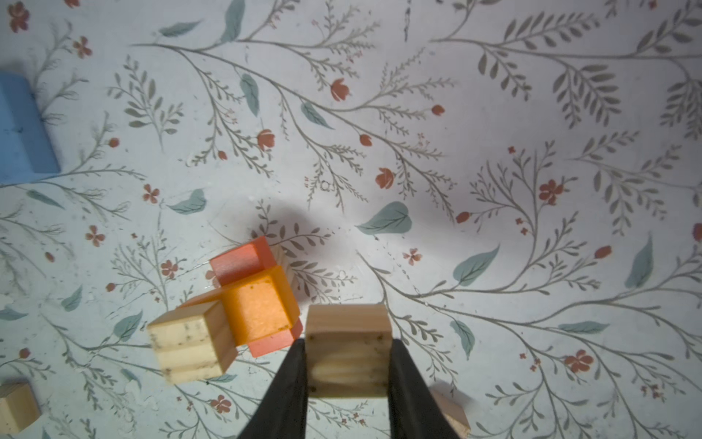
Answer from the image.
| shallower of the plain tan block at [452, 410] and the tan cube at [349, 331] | the tan cube |
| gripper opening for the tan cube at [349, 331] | 1 in |
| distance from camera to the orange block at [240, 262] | 5 in |
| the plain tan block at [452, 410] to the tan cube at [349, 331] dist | 5 in |
